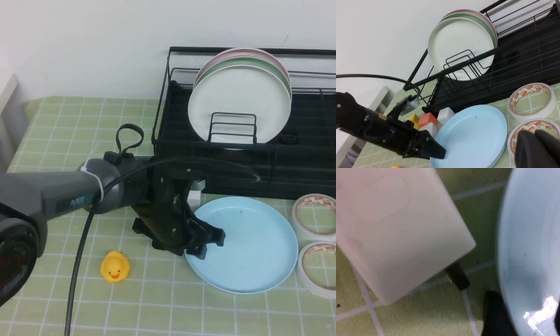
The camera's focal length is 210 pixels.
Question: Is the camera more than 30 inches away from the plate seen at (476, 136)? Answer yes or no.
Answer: No

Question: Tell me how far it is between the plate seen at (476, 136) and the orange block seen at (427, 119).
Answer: 6.0 inches

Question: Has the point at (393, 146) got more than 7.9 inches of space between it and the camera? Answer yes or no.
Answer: Yes

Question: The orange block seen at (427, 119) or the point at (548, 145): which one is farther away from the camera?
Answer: The orange block seen at (427, 119)

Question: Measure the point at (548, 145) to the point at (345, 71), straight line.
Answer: 43.1 inches

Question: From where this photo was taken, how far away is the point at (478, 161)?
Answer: 16.3 inches

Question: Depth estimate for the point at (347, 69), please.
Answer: 40.5 inches

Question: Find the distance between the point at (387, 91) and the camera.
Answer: 41.6 inches

